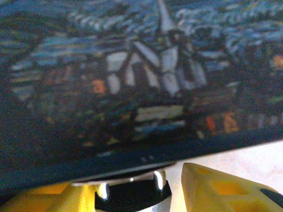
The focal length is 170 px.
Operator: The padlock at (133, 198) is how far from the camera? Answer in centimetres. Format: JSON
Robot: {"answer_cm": 8.4}
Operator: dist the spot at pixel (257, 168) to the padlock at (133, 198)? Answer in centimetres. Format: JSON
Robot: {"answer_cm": 7.7}
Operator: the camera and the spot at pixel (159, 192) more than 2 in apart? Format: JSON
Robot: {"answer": true}
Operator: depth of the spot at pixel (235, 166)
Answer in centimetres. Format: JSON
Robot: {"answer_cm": 10.4}
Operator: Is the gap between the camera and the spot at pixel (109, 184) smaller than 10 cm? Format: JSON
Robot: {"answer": true}
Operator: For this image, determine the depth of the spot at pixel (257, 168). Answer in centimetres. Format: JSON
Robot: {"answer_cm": 10.4}
